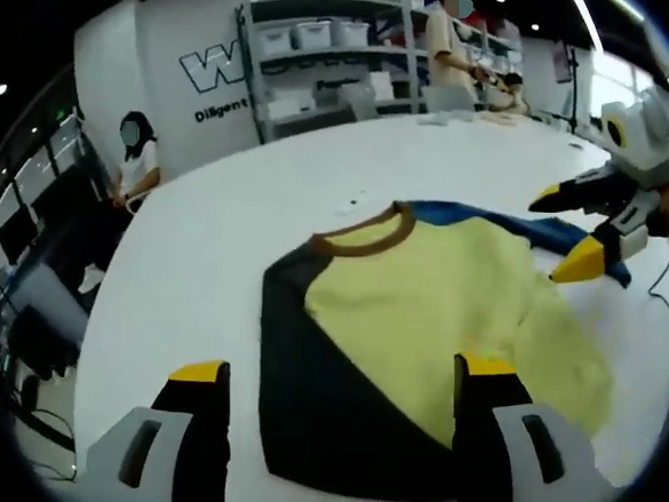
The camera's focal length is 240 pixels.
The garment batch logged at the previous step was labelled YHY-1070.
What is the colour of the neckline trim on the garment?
Brown
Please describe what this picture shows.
A long-sleeved garment lies spread on a large white table, with black, grey and yellow gripper jaws around it and people and storage shelving in the background.
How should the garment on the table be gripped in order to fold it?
Gently pinch its edges and lift slowly.
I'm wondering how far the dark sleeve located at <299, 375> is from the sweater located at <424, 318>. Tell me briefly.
The distance is about 0.112 m.
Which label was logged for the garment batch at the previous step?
YHY-1070
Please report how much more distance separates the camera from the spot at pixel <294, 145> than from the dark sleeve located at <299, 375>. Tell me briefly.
0.540 m.
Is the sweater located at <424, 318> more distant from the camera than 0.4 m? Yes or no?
no
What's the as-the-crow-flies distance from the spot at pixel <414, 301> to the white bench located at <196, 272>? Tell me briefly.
Looks like 0.268 m.
